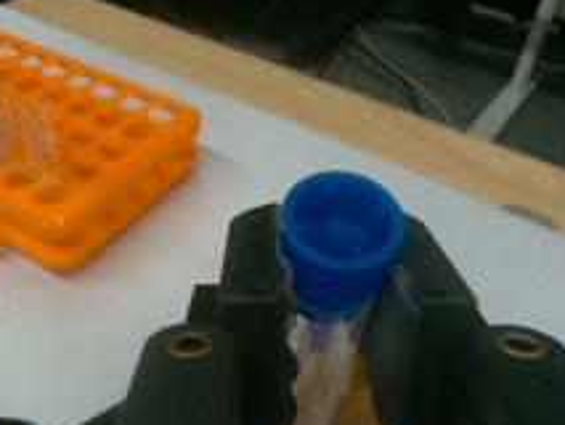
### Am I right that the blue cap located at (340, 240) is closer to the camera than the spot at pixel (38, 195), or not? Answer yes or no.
Yes

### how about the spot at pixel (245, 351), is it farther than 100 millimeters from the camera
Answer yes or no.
No

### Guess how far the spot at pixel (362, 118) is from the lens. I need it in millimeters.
The camera is 475 millimeters from the spot at pixel (362, 118).

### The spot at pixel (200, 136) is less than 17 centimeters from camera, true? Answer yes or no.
No

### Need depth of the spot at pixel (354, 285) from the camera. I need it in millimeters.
It's 85 millimeters away.

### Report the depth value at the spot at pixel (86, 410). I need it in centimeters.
Roughly 25.3 centimeters from the viewpoint.

